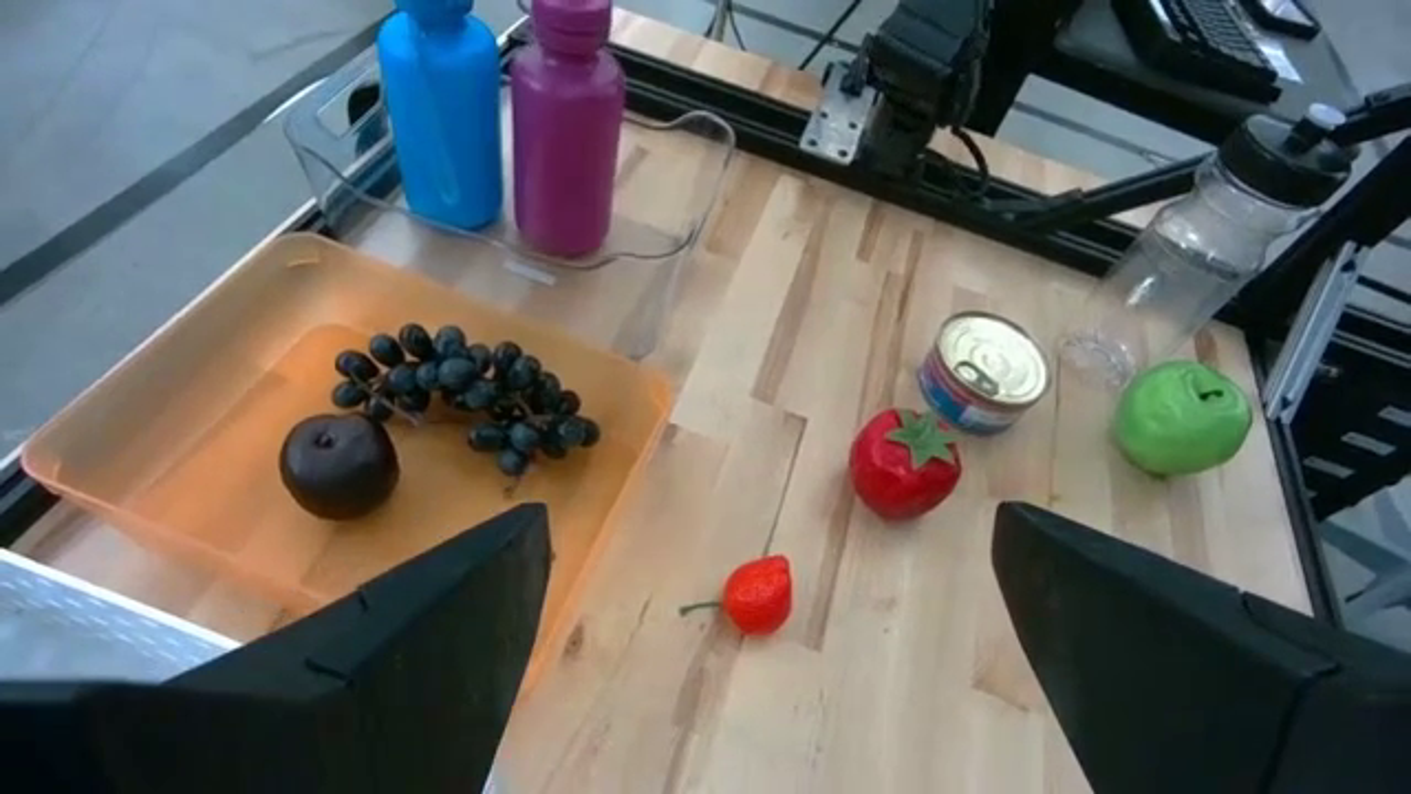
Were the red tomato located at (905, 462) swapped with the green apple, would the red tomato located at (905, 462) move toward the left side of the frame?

no

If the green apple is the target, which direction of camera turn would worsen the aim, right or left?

left

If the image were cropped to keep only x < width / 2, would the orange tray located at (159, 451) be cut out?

no

